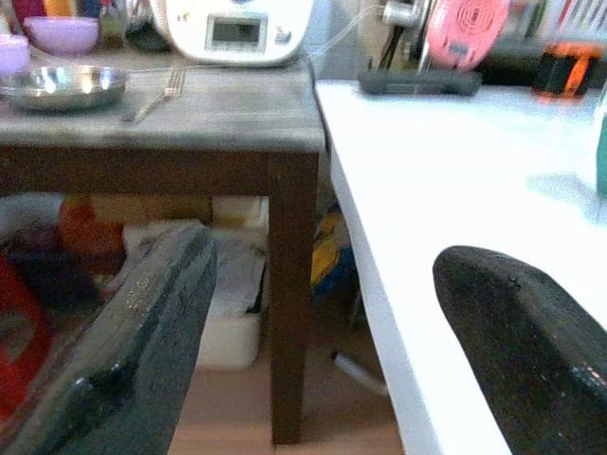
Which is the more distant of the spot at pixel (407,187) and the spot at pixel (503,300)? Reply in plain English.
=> Of the spot at pixel (407,187) and the spot at pixel (503,300), the more remote from the camera is the spot at pixel (407,187).
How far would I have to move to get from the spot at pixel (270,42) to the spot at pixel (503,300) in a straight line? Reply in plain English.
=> Straight-line distance, the spot at pixel (270,42) to the spot at pixel (503,300): 76 centimetres.
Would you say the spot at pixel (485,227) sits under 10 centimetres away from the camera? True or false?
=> False.
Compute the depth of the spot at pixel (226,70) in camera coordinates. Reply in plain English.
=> The distance from the camera to the spot at pixel (226,70) is 74 centimetres.
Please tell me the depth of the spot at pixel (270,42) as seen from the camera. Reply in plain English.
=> From the lens, the spot at pixel (270,42) is about 73 centimetres away.
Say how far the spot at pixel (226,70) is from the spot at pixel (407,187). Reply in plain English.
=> The spot at pixel (226,70) and the spot at pixel (407,187) are 56 centimetres apart.
